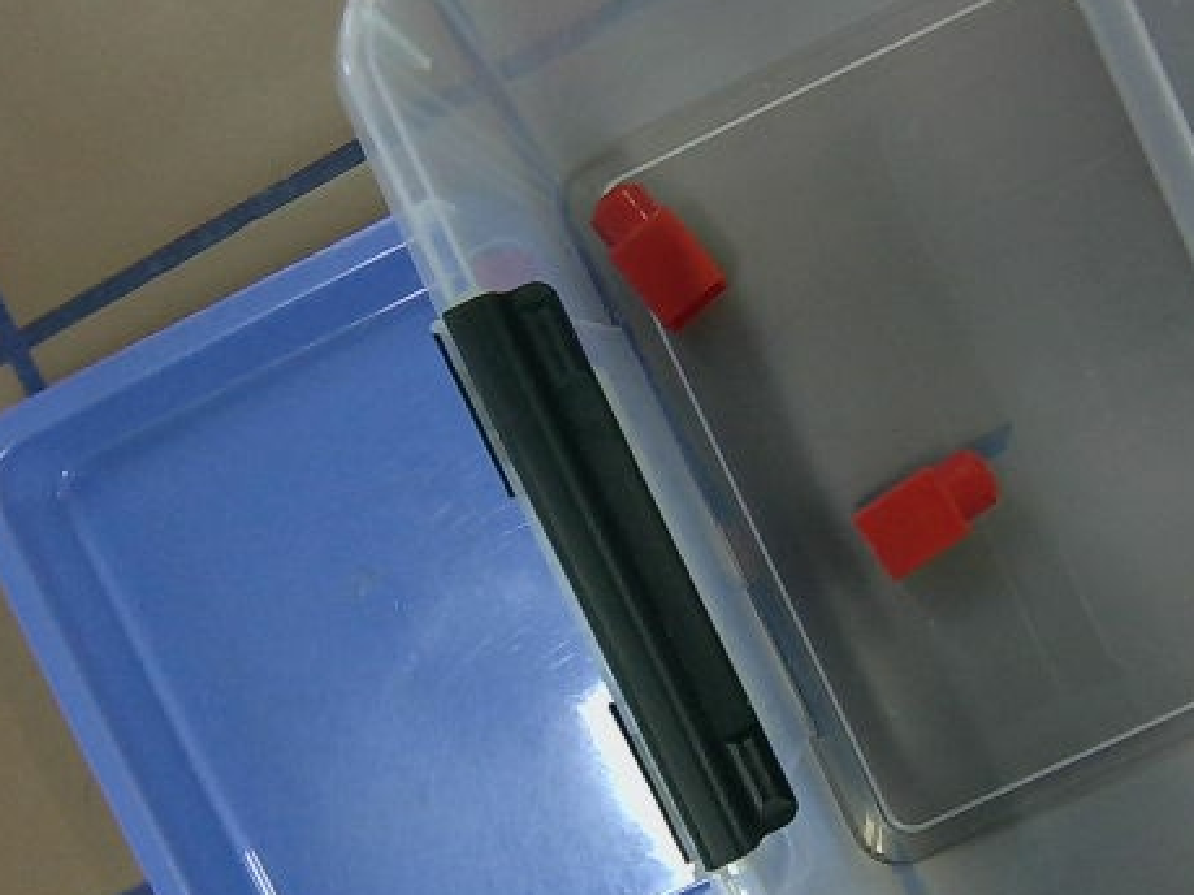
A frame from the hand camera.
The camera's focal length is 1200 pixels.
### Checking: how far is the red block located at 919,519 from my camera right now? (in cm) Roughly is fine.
roughly 48 cm

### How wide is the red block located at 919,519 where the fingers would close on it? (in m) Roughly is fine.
roughly 0.03 m

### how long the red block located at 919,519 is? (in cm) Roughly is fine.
roughly 6 cm

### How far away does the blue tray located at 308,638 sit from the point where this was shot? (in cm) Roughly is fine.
roughly 53 cm

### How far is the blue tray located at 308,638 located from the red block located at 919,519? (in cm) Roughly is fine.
roughly 27 cm

